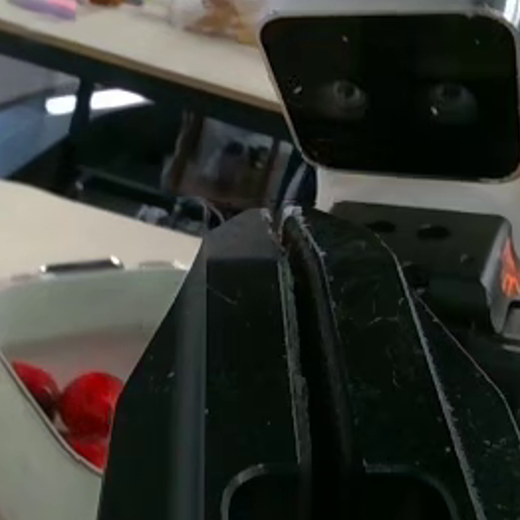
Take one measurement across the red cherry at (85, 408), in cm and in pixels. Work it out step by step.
Physical size ≈ 2.6 cm
Opposite edges: (79, 435), (95, 374)
Size in the image = √((95 − 79)² + (435 − 374)²) = 63 px
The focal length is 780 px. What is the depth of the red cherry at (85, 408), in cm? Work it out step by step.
Distance from the camera = focal length × physical size ÷ size in the image = 780 × 2.6 ÷ 63 = 32.2 cm
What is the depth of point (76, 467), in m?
0.277
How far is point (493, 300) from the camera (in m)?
0.127
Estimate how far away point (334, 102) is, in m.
0.134
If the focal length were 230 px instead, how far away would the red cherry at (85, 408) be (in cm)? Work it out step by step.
Distance from the camera = focal length × physical size ÷ size in the image = 230 × 2.6 ÷ 63 = 9.5 cm
